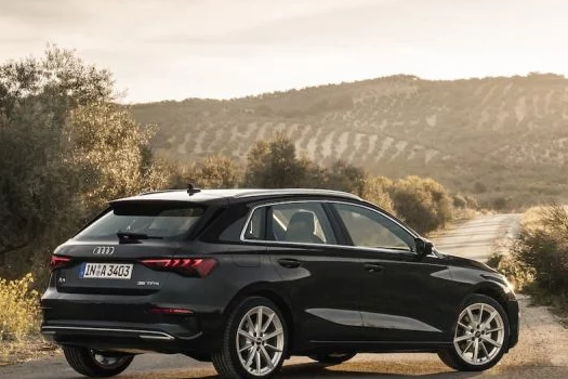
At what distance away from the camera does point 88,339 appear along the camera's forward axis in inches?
490

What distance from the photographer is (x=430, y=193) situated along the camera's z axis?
7851 centimetres

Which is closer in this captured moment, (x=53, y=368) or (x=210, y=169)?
(x=53, y=368)

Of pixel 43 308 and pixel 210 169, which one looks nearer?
pixel 43 308

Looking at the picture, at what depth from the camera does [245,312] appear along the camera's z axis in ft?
40.7

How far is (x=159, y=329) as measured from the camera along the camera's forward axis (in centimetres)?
1195

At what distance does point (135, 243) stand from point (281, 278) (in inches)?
51.0

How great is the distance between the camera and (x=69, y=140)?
31.9 meters

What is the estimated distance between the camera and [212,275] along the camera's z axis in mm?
12138

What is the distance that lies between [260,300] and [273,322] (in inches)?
14.5

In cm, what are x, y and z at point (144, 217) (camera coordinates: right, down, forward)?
(-121, 23, 1274)

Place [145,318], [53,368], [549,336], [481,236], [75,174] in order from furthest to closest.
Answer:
[481,236] → [75,174] → [549,336] → [53,368] → [145,318]

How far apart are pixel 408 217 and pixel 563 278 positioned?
45.9 m

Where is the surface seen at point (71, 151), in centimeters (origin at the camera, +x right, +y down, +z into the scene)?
(-460, -86, 3183)

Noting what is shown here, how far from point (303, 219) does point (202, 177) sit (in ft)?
154

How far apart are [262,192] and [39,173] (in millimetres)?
18172

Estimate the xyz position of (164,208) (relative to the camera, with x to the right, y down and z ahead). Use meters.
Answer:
(-1.03, 0.16, 12.66)

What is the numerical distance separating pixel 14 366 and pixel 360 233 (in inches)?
164

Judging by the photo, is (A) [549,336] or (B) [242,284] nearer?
(B) [242,284]

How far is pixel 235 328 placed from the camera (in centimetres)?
1234

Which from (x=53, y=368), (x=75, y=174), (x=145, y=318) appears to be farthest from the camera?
(x=75, y=174)

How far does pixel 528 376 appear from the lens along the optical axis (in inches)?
519

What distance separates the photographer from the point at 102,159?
33.1m
